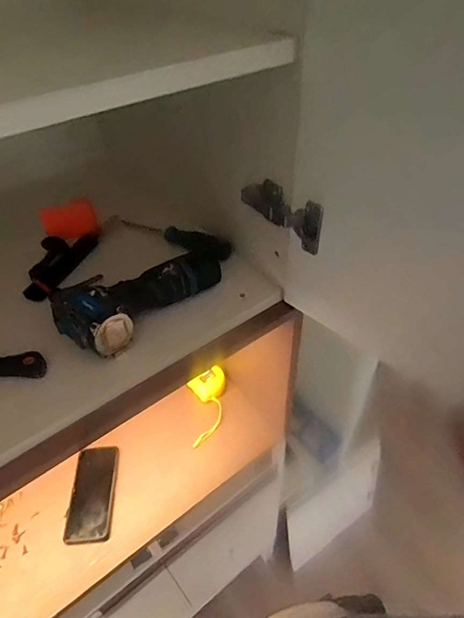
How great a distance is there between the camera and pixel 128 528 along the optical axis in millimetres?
710

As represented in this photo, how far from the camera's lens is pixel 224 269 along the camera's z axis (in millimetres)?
558

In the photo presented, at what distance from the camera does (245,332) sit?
1.858 feet

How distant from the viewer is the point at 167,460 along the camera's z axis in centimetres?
79.6

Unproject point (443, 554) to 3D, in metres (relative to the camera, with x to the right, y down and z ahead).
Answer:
(0.905, 1.052, 1.703)

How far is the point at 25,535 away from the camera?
2.323 ft

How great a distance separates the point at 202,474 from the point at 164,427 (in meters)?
0.12

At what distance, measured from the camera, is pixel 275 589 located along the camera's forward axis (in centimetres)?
154.2

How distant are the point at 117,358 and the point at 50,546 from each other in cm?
44.8

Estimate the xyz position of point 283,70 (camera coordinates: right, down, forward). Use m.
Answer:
(0.048, -0.223, 0.371)

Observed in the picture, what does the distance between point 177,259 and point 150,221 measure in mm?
161

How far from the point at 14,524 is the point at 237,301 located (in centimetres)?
59.8

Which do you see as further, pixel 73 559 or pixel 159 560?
pixel 159 560

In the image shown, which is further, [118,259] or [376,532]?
[376,532]

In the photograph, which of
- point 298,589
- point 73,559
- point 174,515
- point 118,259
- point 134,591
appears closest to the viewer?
point 118,259

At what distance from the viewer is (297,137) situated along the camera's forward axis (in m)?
0.40

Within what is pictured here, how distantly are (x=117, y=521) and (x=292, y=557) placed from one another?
3.839 feet

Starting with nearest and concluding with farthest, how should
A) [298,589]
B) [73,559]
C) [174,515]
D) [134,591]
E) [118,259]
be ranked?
[118,259] → [73,559] → [174,515] → [134,591] → [298,589]

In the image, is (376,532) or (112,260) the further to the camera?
(376,532)

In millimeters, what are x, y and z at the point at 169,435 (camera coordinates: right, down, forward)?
(-130, 263, 827)

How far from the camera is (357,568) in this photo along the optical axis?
5.590ft

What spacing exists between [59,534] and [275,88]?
30.23 inches

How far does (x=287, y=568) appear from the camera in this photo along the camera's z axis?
1599 millimetres
